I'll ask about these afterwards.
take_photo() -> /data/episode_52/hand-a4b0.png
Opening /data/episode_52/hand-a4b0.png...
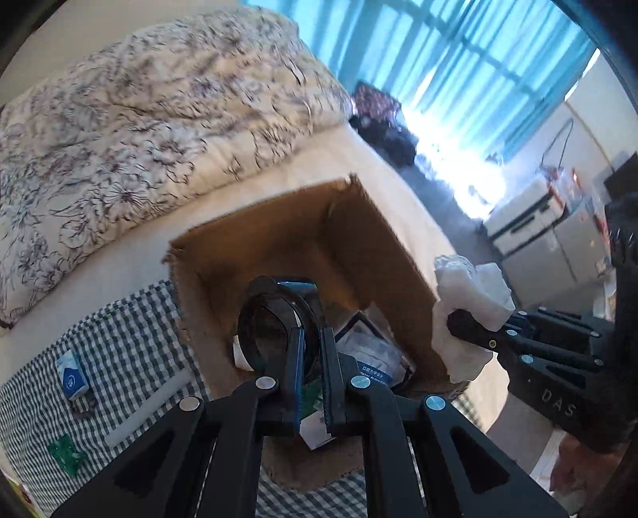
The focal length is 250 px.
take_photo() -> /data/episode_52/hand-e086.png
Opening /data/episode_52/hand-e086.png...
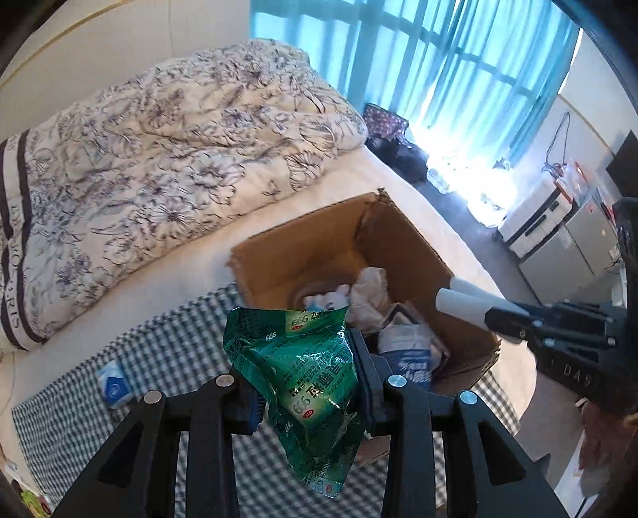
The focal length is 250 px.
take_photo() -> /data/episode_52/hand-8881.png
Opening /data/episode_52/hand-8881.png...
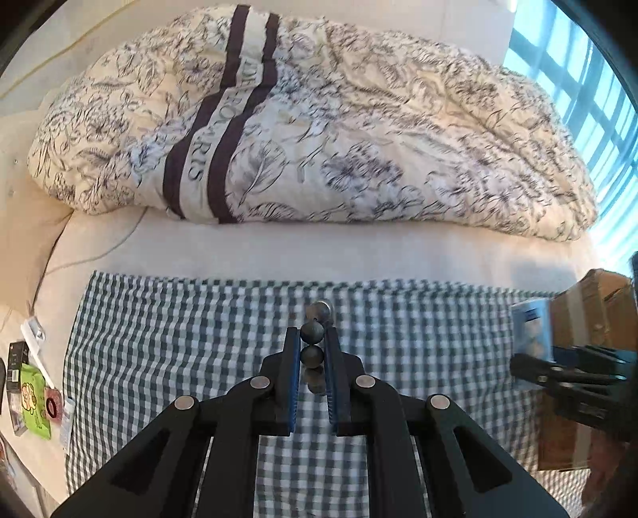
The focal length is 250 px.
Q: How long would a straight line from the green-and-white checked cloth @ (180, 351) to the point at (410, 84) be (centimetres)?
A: 67.4 cm.
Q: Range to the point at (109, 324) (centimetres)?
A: 27.7 cm.
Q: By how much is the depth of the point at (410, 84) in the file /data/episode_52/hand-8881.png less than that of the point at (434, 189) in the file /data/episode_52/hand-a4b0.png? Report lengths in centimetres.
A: 107.0 cm.
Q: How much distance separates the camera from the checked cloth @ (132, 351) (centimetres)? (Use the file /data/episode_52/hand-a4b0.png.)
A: 28.3 cm.
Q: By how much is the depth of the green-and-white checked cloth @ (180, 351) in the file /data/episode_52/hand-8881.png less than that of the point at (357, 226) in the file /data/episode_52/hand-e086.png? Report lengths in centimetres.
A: 10.6 cm.
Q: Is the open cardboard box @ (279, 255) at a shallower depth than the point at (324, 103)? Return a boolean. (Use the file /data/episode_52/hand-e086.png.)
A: True
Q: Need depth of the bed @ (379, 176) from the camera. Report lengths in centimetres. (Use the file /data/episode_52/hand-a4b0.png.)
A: 48.2 cm.
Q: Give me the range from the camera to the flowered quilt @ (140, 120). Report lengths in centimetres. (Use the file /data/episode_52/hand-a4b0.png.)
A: 32.6 cm.
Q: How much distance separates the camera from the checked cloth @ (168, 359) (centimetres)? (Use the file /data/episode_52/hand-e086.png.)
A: 32.8 cm.
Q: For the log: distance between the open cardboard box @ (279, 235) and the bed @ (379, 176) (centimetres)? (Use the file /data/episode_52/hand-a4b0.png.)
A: 29.5 cm.
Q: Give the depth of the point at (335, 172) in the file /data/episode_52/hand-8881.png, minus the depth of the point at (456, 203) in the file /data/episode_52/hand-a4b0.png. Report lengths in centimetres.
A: -115.4 cm.
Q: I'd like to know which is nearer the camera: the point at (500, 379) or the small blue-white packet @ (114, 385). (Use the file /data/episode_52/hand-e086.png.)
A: The small blue-white packet @ (114, 385).
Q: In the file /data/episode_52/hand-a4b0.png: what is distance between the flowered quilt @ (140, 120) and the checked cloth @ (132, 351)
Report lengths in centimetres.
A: 42.8 cm.
